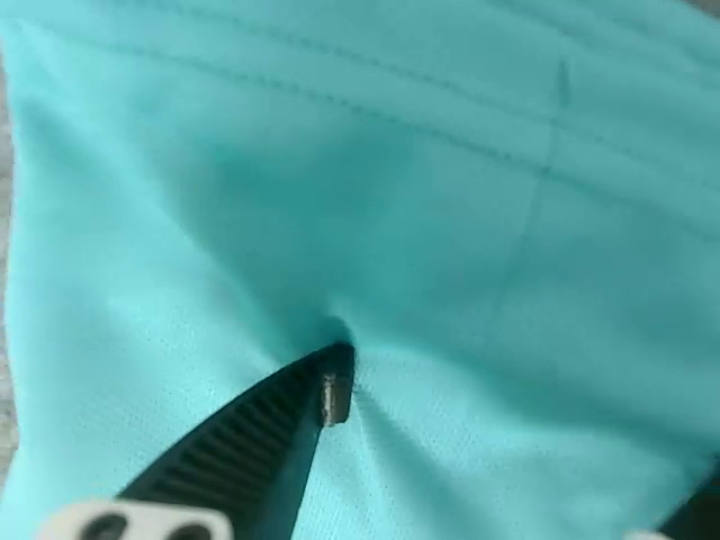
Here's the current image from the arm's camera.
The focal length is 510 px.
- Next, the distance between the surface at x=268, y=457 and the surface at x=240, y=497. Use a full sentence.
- distance from the surface at x=268, y=457 to the surface at x=240, y=497 is roughly 1 centimetre
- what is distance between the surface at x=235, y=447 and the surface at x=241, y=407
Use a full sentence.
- Taking depth into account, the surface at x=235, y=447 and the surface at x=241, y=407 are 1 centimetre apart.
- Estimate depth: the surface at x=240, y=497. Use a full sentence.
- The camera sees the surface at x=240, y=497 at a depth of 8 centimetres.
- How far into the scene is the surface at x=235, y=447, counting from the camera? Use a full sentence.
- The camera is separated from the surface at x=235, y=447 by 9 centimetres.
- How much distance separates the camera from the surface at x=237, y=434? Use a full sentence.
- The distance from the camera to the surface at x=237, y=434 is 9 centimetres.
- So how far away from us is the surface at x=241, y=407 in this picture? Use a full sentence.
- From where the picture was taken, the surface at x=241, y=407 is about 10 centimetres away.
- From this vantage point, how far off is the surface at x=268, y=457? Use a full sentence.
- In this image, the depth of the surface at x=268, y=457 is roughly 9 centimetres.
